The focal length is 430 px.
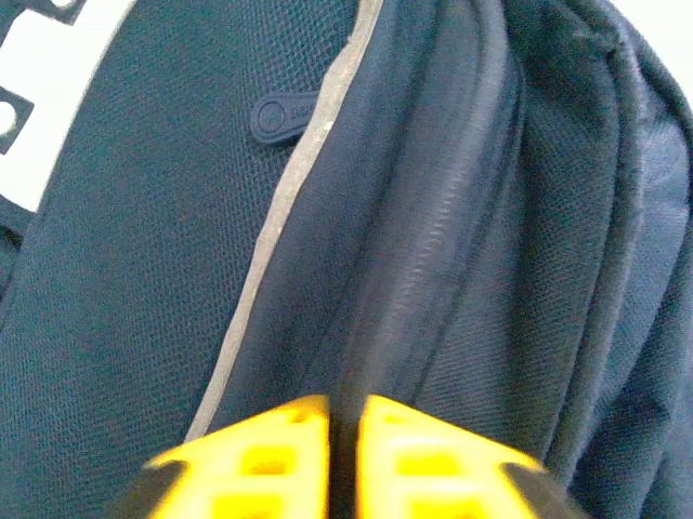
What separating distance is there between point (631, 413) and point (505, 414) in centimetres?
4.1

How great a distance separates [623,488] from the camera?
114mm

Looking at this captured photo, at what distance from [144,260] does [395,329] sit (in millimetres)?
90

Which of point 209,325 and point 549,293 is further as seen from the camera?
point 209,325

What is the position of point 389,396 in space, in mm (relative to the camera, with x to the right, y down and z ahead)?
(11, 30, 96)

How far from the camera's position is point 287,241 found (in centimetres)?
11.2

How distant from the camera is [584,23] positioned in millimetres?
100

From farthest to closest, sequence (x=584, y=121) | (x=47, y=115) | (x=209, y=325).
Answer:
(x=47, y=115) → (x=209, y=325) → (x=584, y=121)

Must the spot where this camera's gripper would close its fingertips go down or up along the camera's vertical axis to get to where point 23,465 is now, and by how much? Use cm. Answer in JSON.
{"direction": "down", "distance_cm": 3.5}

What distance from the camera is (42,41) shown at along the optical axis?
0.172 m

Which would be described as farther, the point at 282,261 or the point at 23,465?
the point at 23,465

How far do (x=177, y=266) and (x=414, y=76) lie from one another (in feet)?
0.293

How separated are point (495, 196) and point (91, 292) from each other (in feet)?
0.443

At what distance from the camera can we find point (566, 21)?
102 mm

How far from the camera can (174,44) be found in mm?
144

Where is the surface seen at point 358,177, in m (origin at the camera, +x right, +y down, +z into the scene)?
(0.005, -0.022, 0.110)

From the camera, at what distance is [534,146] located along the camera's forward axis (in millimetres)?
109

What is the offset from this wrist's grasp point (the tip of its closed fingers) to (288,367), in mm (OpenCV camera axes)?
(-14, -6, 20)

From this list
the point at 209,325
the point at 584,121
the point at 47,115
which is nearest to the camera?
the point at 584,121

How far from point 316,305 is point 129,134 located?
0.308 feet

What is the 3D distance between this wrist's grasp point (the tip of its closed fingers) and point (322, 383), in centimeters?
1.8

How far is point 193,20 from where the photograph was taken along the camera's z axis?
14.1 centimetres

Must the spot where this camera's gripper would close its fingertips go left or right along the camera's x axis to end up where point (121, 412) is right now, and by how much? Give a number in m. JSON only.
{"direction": "left", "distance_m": 0.071}

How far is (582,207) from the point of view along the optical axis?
3.88 inches

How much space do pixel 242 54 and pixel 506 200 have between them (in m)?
0.090

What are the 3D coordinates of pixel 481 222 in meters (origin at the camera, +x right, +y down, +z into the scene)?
(0.036, -0.010, 0.109)

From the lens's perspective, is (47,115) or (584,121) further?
(47,115)
